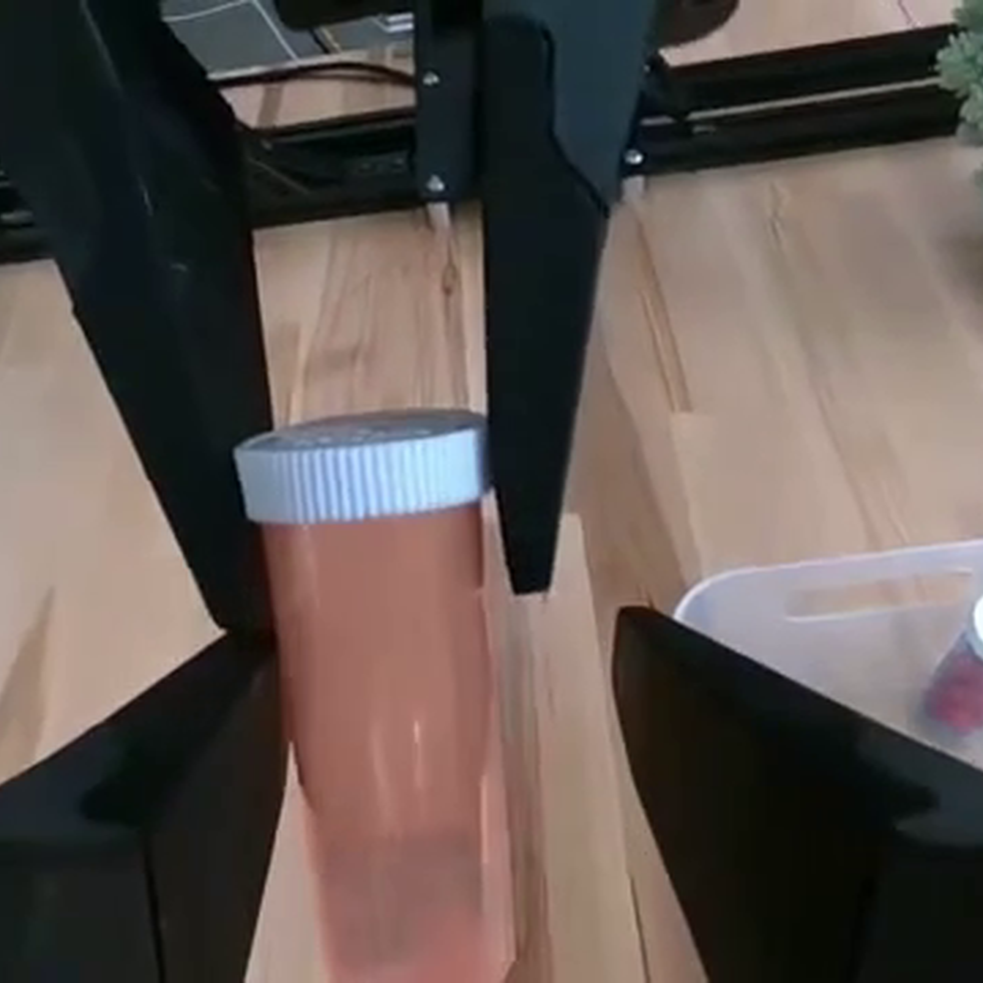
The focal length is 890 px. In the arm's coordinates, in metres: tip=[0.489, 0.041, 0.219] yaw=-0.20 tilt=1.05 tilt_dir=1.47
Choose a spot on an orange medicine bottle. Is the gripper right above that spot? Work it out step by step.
Orange medicine bottle: at (367, 487)
Going straight down, the gripper lands at: (467, 641)
Offset right in the picture ~ -0.006 m
Offset up in the picture ~ -0.001 m
Picture right, in the arm's axes = (cos(yaw), sin(yaw)) = (cos(-0.20), sin(-0.20)) = (0.980, -0.199)
Picture up, in the arm's axes = (-sin(yaw), cos(yaw)) = (0.199, 0.980)
Move = offset right * picture right + offset up * picture up = -0.006 * (0.980, -0.199) + (-0.001) * (0.199, 0.980) = (-0.006, 0.000) m
Goal = tip + move = (0.489, 0.041) + (-0.006, 0.000) = (0.483, 0.041) m
Distance to move = sqrt((-0.006)**2 + 0.000**2) = 0.006 m
Lined up (within 0.02 m)? 0.006 < 0.02, so yes
